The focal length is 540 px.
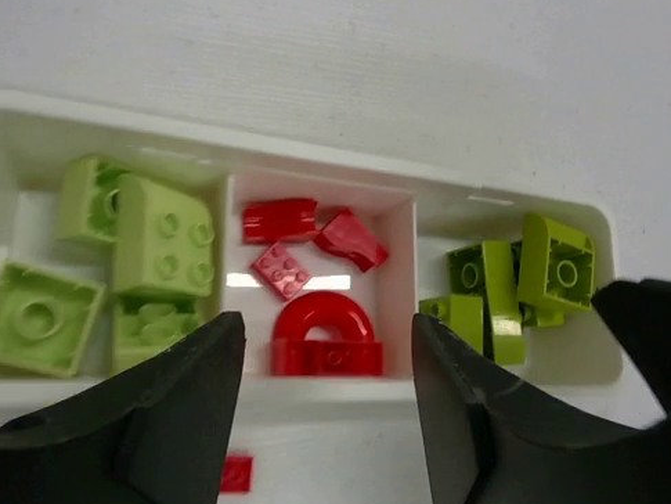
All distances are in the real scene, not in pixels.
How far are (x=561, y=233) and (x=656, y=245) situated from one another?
0.529 ft

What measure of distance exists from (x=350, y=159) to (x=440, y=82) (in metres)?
0.139

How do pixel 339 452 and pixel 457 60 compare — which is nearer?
pixel 339 452

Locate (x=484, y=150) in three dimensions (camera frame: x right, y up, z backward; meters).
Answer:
(0.092, 0.063, -0.333)

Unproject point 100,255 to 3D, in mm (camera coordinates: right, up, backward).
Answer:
(-94, -1, -219)

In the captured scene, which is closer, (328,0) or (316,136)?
(316,136)

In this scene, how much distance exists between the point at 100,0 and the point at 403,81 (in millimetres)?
163

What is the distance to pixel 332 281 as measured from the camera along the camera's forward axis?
271 mm

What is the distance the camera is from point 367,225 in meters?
0.275

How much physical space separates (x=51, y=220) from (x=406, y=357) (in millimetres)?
163

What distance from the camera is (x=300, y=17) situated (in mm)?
301

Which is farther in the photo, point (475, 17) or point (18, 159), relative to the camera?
point (475, 17)

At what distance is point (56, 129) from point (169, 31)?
106 mm

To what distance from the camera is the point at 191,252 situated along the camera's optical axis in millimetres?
213

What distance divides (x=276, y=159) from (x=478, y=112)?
0.570ft

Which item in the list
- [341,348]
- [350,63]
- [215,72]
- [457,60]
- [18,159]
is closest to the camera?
[18,159]

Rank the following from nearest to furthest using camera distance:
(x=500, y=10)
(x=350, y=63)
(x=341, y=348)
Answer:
(x=341, y=348) < (x=350, y=63) < (x=500, y=10)

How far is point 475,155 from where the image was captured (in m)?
0.329

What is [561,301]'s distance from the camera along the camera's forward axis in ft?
0.842

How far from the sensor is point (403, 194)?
250 millimetres

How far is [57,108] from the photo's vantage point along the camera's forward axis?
18.3cm

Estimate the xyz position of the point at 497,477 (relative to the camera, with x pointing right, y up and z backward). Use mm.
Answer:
(20, -28, -65)

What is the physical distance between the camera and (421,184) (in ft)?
0.788
